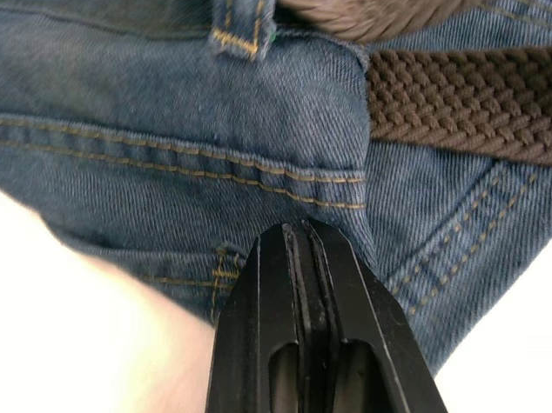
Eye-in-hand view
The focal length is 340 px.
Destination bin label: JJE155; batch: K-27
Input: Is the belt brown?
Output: Yes, the belt is brown.
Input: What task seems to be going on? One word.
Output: Grasping
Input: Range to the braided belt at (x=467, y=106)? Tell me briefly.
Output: About 97 mm.
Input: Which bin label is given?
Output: Bin label JJE155
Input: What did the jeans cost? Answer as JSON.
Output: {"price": null, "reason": "can't tell from the photo"}
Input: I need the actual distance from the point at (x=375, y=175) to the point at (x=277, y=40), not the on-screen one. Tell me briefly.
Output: About 46 mm apart.
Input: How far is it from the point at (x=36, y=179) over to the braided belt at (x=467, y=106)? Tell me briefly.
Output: Around 136 mm, point to point.
